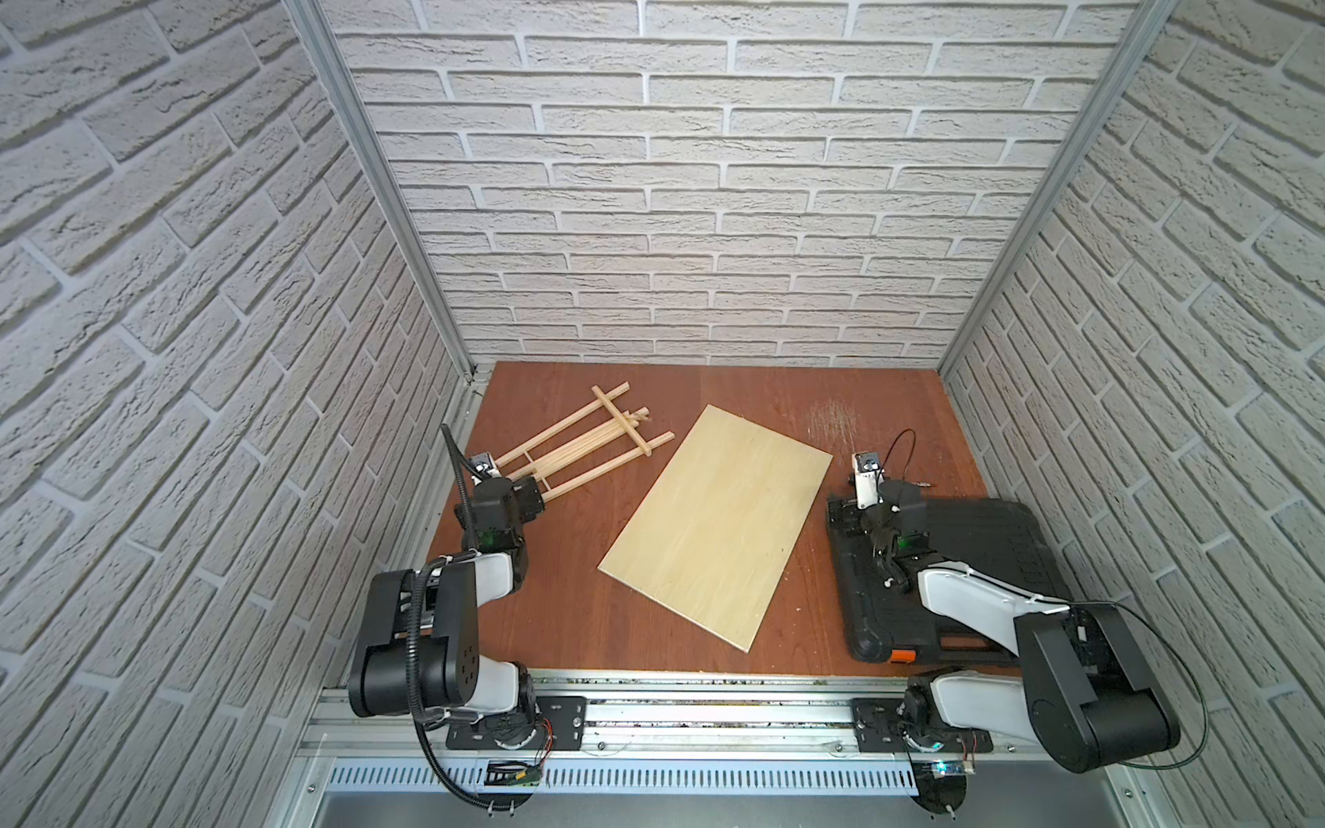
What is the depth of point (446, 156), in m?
0.876
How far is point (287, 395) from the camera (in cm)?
68.9
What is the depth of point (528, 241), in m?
1.011
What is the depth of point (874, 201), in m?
0.942
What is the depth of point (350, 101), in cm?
78.7
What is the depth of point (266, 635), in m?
0.667
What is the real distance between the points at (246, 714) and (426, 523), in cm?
39.0
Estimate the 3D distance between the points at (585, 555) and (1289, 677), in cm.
93.3
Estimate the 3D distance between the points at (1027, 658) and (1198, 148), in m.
0.698
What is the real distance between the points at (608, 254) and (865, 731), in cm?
95.8
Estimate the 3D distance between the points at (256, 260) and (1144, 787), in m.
1.424
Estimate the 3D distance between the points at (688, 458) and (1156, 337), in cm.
76.9
